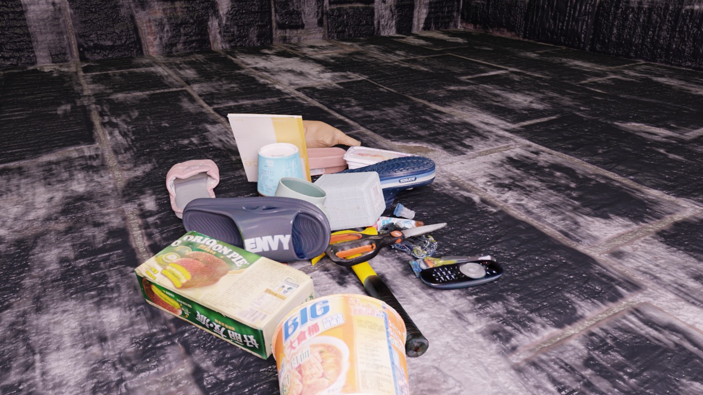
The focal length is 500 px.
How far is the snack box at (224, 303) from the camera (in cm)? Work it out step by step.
Opposite edges: (135, 269), (313, 296)
Physical span across the line of sight ≈ 25.5 cm
Span in pixels = sqrt((313 - 135)^2 + (296 - 269)^2) = 180 px
Depth = focal length * physical span / span in pixels = 500 * 25.5 / 180 = 70.8 cm
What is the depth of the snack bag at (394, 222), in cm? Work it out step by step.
Opposite edges: (372, 226), (422, 221)
Physical span across the line of sight ≈ 9.3 cm
Span in pixels = sqrt((422 - 372)^2 + (226 - 221)^2) = 50 px
Depth = focal length * physical span / span in pixels = 500 * 9.3 / 50 = 93.0 cm
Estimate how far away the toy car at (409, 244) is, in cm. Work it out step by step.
Opposite edges: (379, 232), (436, 250)
Physical span across the line of sight ≈ 10.3 cm
Span in pixels = sqrt((436 - 379)^2 + (250 - 232)^2) = 60 px
Depth = focal length * physical span / span in pixels = 500 * 10.3 / 60 = 85.8 cm
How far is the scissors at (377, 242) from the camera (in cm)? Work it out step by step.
Opposite edges: (330, 239), (446, 223)
Physical span across the line of sight ≈ 19.5 cm
Span in pixels = sqrt((446 - 330)^2 + (239 - 223)^2) = 117 px
Depth = focal length * physical span / span in pixels = 500 * 19.5 / 117 = 83.3 cm
